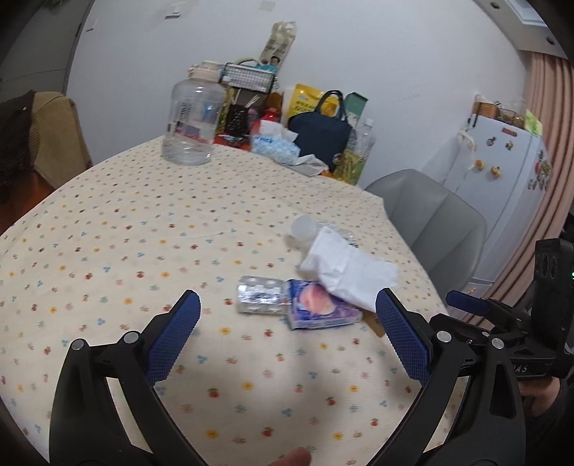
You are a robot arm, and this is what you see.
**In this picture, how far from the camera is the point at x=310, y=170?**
Maybe 66.4 cm.

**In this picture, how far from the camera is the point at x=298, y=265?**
Maybe 26.5 cm.

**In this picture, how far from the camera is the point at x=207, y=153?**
Maybe 43.7 cm.

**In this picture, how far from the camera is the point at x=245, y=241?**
Maybe 27.1 cm.

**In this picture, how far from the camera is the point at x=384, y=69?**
Maybe 81.2 cm.

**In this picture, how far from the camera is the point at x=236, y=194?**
Maybe 37.1 cm.

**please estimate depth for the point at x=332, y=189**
It's roughly 58.0 cm from the lens.

